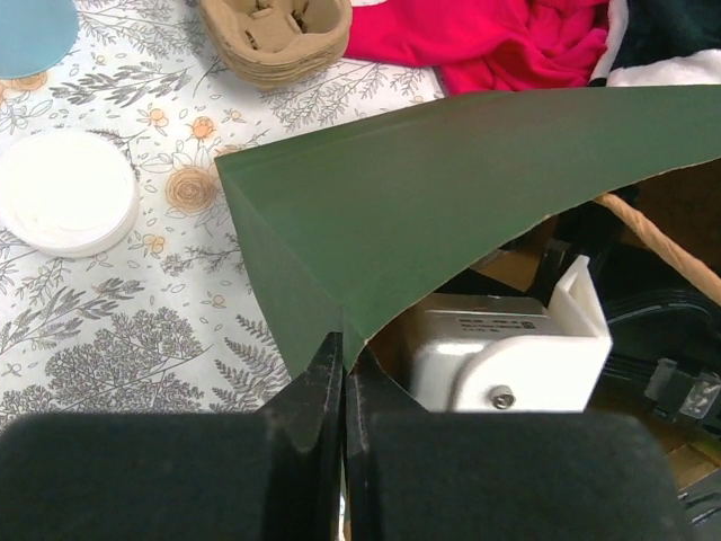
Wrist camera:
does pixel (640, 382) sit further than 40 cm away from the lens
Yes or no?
No
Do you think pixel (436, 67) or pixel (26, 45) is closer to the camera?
pixel (26, 45)
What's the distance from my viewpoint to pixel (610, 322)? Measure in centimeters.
15.8
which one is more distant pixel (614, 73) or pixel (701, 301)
pixel (614, 73)
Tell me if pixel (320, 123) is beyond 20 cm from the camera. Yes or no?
Yes
